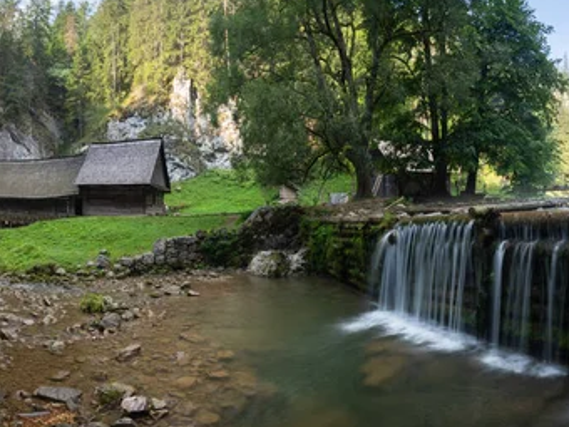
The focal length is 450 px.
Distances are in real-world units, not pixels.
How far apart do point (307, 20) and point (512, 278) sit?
1674 centimetres

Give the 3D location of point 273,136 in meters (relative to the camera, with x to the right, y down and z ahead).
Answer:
(-0.52, -3.23, 19.09)

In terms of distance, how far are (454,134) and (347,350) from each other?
19716 mm

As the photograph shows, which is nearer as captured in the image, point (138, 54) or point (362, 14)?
point (362, 14)

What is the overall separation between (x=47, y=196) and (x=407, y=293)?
37.7m

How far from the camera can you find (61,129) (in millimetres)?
70520

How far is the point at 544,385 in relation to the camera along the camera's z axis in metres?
6.63

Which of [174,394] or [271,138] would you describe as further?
[271,138]

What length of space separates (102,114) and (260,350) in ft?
212

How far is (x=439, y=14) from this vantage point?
844 inches

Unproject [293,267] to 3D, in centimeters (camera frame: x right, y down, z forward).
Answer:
(29, 206, 1760)

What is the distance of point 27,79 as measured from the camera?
65.6 meters

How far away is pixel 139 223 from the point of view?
85.1 ft

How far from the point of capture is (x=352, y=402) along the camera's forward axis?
6102mm

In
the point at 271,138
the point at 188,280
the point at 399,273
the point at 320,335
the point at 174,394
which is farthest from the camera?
the point at 271,138

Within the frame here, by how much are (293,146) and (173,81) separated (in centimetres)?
4854

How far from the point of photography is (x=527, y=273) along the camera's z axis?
323 inches

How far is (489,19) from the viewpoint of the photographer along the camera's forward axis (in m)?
26.3

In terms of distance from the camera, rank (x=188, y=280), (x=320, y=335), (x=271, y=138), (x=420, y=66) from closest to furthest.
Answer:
(x=320, y=335) < (x=188, y=280) < (x=271, y=138) < (x=420, y=66)

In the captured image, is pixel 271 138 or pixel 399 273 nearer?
pixel 399 273

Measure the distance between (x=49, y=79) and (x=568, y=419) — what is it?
81.1 meters

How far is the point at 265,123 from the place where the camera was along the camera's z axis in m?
18.9

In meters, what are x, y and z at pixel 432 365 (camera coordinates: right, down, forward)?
(2.38, 2.48, 7.66)
